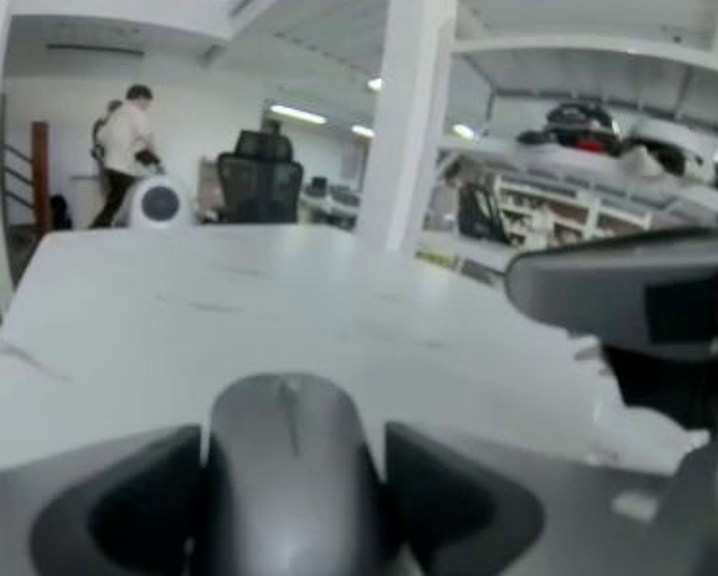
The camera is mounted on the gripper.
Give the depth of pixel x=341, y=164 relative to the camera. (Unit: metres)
About 6.101 m.
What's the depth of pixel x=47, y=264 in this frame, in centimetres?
About 24.6 cm.
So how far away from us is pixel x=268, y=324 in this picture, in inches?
That's 10.5 in.
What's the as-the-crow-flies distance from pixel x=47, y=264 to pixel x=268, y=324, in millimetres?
Around 328 mm, point to point.
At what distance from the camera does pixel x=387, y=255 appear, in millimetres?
Its depth is about 646 mm.
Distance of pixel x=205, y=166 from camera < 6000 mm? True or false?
True
